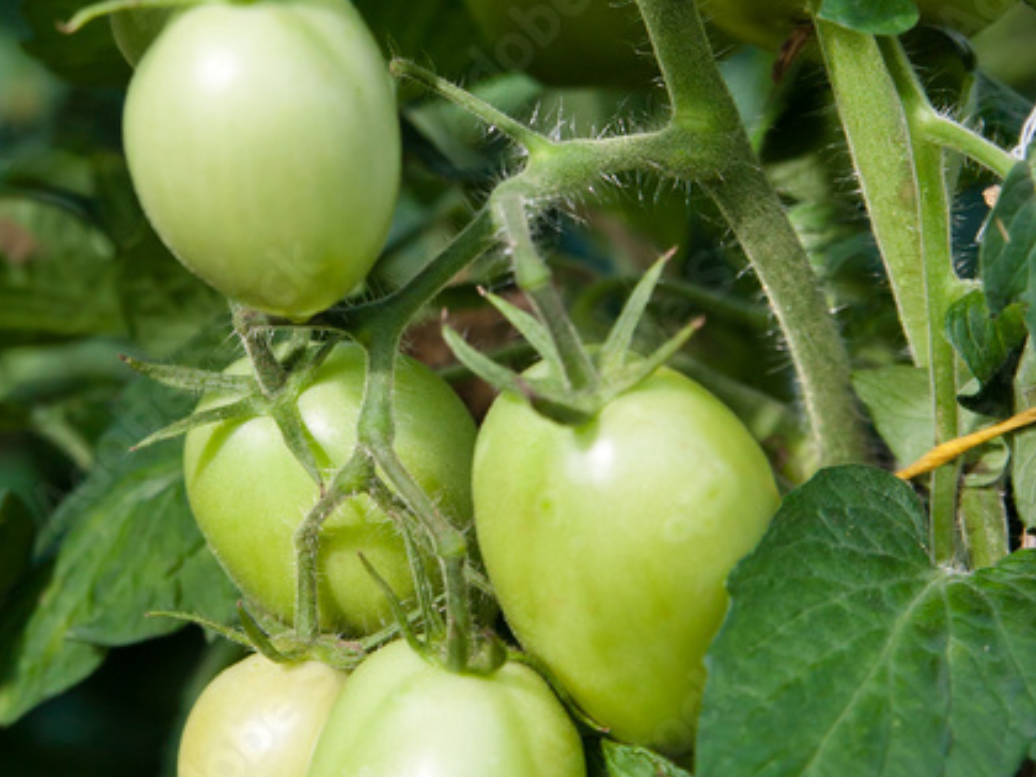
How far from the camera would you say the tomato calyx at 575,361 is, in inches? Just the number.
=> 20.1
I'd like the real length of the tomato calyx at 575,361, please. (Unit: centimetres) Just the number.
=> 4.1
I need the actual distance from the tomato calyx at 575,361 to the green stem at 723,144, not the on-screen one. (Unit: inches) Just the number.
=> 2.6
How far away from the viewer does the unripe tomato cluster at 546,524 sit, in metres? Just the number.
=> 0.512
